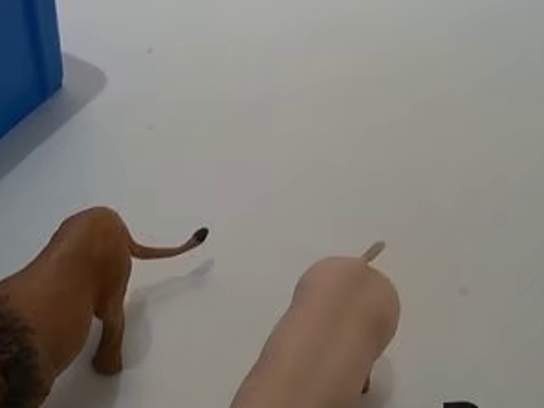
Checking: how far is the surface at (282,269) from the surface at (347,235)? Roughly is fine. Reply in plain English.
Answer: Measured in 3D, the distance from the surface at (282,269) to the surface at (347,235) is 3 centimeters.
Checking: how far is the surface at (535,322) from the surface at (330,311)? Roughly is fine. Reply in plain English.
Answer: Measured in 3D, the distance from the surface at (535,322) to the surface at (330,311) is 10 centimeters.
Checking: how far is the surface at (123,315) from the surface at (13,240)? Roughly is fine. Reply in plain English.
Answer: Measured in 3D, the distance from the surface at (123,315) to the surface at (13,240) is 6 centimeters.
How far away does the surface at (282,269) sit from the point where this was shot? Roughly is fine. Reply in plain English.
Answer: From the viewpoint of this photo, the surface at (282,269) is 25 centimeters away.
